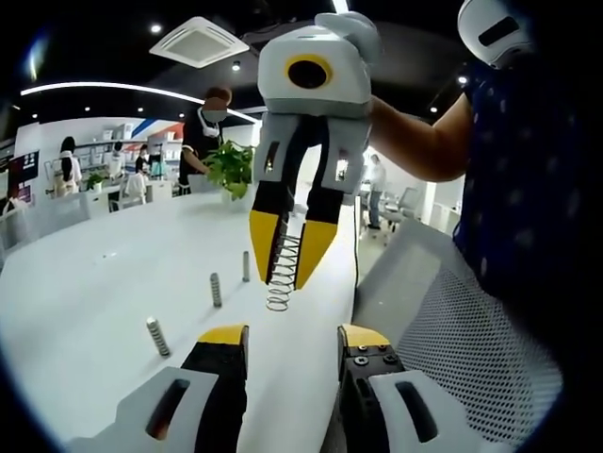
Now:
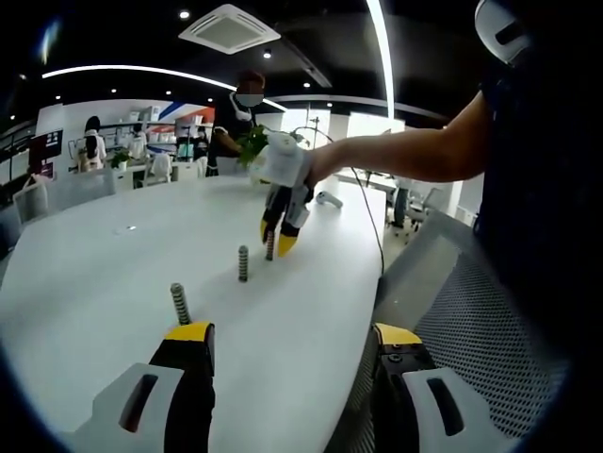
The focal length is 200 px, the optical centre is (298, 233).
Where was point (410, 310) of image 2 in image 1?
[393, 319]
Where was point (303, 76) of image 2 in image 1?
hidden
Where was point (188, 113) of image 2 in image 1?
[160, 130]
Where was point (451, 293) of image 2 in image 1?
[434, 299]
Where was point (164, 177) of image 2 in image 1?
[139, 198]
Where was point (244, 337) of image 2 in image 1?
hidden
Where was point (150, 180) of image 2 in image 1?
[125, 201]
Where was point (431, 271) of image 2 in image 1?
[411, 277]
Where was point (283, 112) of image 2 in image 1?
[253, 124]
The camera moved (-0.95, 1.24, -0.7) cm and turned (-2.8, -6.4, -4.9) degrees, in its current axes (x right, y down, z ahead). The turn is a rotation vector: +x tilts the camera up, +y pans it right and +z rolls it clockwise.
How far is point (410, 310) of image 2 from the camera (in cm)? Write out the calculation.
Match in image 1: (393, 319)
Lens distortion: too large to triangulate
Estimated depth ≈ 23.3 cm
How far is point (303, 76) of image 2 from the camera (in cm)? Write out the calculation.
Match in image 1: hidden, so can't triangulate
Estimated depth ≈ 358.4 cm
